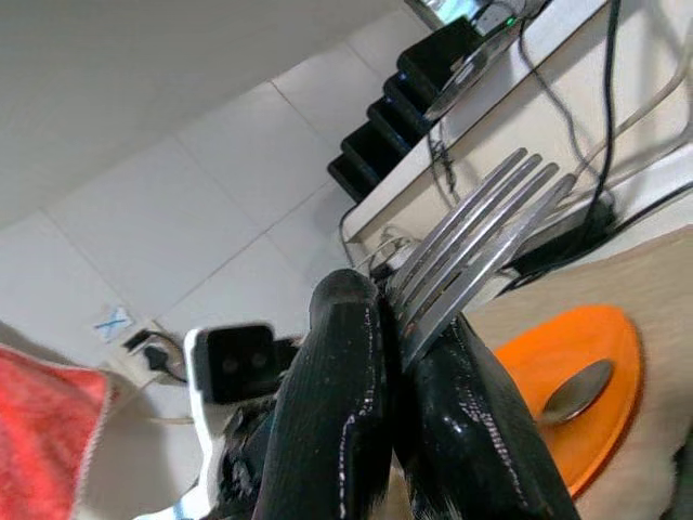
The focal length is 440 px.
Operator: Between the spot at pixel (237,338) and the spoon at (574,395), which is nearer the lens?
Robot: The spot at pixel (237,338).
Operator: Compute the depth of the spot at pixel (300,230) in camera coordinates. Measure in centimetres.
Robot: 93.6 centimetres.
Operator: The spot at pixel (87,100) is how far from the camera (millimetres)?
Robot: 871 millimetres.
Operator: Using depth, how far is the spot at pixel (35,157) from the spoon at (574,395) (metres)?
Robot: 0.956 metres.
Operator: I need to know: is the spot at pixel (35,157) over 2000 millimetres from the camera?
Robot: Nope.
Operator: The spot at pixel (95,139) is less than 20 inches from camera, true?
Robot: Nope.
